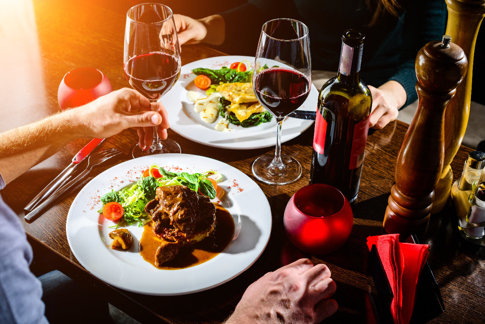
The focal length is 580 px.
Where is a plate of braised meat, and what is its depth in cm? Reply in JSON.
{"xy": [169, 224], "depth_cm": 82.2}
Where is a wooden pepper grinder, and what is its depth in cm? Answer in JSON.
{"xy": [424, 138], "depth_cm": 74.4}
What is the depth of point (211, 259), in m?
0.79
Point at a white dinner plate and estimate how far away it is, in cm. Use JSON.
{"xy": [131, 260], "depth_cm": 79.6}
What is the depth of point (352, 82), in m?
0.78
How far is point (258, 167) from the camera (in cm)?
95.9
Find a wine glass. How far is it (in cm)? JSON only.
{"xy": [282, 88], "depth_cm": 86.1}
